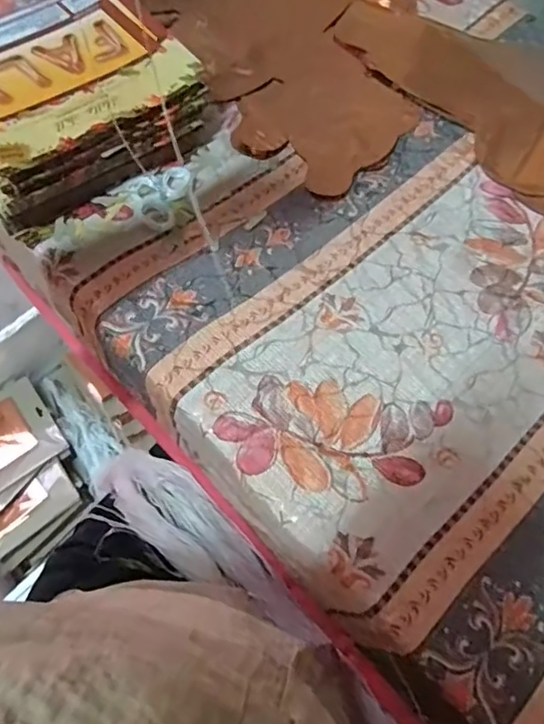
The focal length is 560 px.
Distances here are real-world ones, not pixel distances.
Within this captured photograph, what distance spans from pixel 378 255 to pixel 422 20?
31.8 centimetres

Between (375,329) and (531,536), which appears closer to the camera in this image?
(531,536)

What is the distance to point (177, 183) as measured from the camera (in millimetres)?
490

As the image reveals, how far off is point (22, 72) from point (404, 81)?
0.370 metres

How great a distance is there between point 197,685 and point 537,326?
1.240 ft

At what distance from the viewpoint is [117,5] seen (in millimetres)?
488

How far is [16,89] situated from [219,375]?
11.47 inches

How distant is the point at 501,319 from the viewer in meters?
0.477

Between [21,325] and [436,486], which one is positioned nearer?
[436,486]

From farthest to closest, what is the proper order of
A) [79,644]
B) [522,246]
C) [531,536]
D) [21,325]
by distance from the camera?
[21,325] → [522,246] → [531,536] → [79,644]

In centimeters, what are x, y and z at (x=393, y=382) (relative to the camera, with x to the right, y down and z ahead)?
(9.2, 1.5, 44.2)

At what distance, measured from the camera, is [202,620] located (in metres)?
0.389

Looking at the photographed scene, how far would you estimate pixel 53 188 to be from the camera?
1.407ft

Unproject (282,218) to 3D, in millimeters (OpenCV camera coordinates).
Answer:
(9, -129, 493)

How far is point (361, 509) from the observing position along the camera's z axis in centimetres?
39.5

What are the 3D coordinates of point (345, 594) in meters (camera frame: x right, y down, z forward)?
(0.046, 0.147, 0.376)

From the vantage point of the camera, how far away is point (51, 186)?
0.426 metres

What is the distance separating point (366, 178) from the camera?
52.3 cm

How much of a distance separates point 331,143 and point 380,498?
0.334 m

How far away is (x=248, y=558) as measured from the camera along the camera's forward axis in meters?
0.561

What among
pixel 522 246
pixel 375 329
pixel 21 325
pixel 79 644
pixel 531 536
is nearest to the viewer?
pixel 79 644

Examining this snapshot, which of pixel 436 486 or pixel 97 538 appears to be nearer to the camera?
pixel 436 486

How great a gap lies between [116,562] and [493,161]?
0.507m
